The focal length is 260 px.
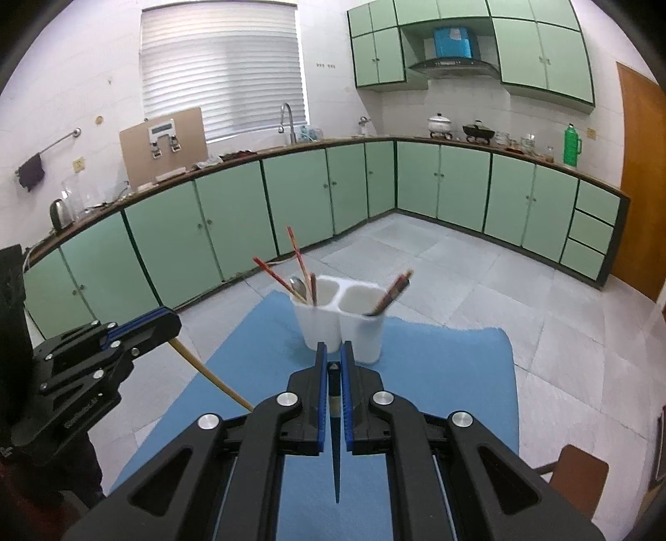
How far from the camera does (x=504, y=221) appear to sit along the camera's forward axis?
164.9cm

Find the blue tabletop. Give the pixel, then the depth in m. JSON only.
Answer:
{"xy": [437, 375], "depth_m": 0.387}

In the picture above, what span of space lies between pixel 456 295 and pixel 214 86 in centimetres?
222.1

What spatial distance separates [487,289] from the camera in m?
1.330

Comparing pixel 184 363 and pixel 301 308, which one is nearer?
pixel 301 308

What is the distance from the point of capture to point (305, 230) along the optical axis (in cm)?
179.6

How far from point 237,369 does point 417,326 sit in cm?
35.7

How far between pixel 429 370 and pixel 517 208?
181.4 cm

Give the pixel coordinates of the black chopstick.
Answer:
(335, 450)

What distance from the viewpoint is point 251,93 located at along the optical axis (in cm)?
155.9

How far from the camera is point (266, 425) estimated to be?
6.6cm

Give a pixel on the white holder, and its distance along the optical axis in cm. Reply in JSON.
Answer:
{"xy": [341, 321], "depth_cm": 37.5}

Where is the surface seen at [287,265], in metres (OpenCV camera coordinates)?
(-0.313, -0.127, 1.748)

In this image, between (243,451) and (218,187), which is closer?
(243,451)

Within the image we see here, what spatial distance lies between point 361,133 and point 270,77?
1172mm

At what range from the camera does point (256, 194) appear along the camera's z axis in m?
1.452

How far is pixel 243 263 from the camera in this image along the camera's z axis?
5.199ft

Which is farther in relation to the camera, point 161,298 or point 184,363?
point 161,298

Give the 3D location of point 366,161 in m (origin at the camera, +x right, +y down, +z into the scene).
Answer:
(0.280, -1.012, 1.941)

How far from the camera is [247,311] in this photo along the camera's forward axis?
4.478 ft
